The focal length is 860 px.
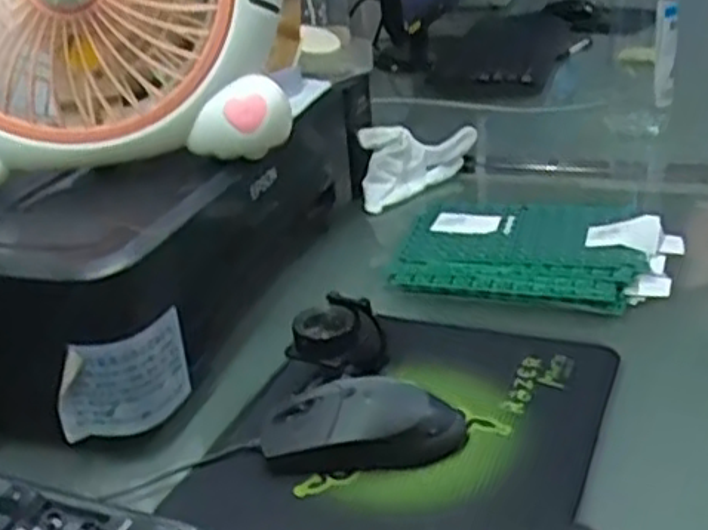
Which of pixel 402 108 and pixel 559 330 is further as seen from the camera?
pixel 402 108

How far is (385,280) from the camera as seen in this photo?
26.53 inches

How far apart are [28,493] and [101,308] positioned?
0.106m

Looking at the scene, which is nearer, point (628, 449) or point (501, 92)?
point (628, 449)

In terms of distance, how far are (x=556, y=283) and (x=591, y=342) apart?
64 millimetres

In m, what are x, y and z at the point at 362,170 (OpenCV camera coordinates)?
(0.008, -0.091, 0.841)

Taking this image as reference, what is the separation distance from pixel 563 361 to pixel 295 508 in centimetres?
21.1

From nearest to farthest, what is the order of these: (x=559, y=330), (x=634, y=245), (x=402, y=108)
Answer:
(x=559, y=330)
(x=634, y=245)
(x=402, y=108)

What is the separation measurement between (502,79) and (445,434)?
82.0 centimetres

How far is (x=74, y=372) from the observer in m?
0.483

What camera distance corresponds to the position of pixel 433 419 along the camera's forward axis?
484 millimetres

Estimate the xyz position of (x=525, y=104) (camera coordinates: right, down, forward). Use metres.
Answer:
(0.231, -0.217, 1.165)

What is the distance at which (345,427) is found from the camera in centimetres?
46.7

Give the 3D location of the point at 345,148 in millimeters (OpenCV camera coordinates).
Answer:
(-7, -107, 796)

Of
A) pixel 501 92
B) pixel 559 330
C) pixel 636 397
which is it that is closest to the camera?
pixel 636 397

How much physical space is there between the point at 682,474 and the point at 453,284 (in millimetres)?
236

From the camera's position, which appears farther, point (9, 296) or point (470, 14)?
point (470, 14)

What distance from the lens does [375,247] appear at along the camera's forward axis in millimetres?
881

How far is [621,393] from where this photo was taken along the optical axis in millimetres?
532

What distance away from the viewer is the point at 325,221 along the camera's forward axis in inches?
29.34

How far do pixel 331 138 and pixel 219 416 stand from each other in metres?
0.317

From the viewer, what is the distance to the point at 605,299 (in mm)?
615

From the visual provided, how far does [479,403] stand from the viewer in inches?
20.61
